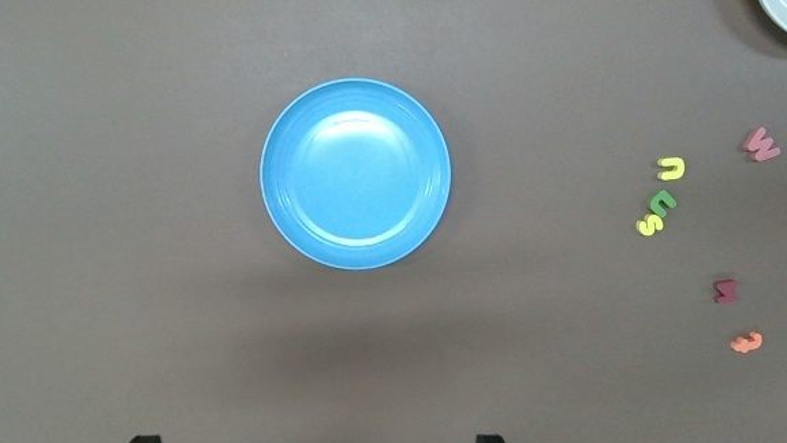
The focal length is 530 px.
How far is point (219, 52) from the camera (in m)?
0.551
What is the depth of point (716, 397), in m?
0.613
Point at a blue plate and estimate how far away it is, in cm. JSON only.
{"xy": [354, 155], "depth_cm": 56.4}
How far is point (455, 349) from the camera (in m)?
0.609
